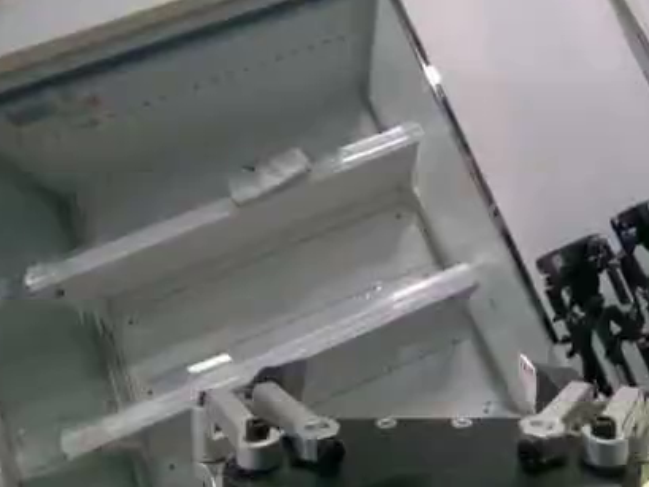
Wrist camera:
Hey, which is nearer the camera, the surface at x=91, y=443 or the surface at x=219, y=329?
The surface at x=91, y=443
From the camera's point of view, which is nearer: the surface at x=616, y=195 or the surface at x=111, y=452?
The surface at x=111, y=452
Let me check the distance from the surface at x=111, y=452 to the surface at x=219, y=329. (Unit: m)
Around 0.38 m
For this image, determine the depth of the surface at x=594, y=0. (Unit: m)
Around 1.83 m
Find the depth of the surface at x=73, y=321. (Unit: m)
Around 1.33 m
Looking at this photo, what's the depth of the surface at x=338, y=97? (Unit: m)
Around 1.62 m
